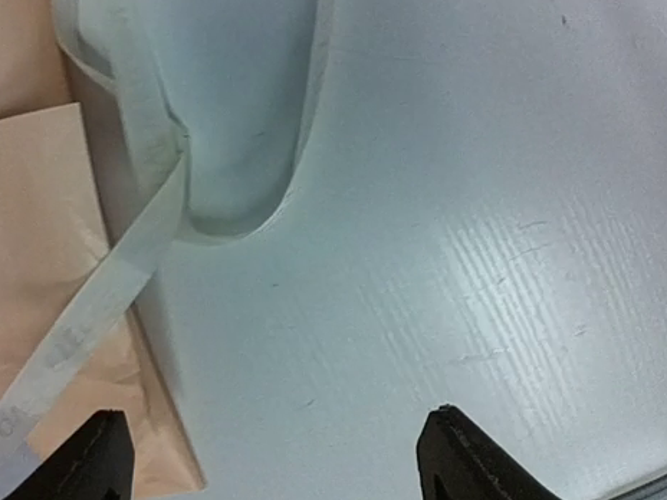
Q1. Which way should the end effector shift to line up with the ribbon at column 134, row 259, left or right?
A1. left

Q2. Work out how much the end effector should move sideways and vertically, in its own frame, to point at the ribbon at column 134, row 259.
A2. 2.8 inches to the left / 1.9 inches down

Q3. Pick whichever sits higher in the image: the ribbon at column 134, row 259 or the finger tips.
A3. the ribbon at column 134, row 259

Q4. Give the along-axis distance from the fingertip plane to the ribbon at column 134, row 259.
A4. approx. 5.3 inches

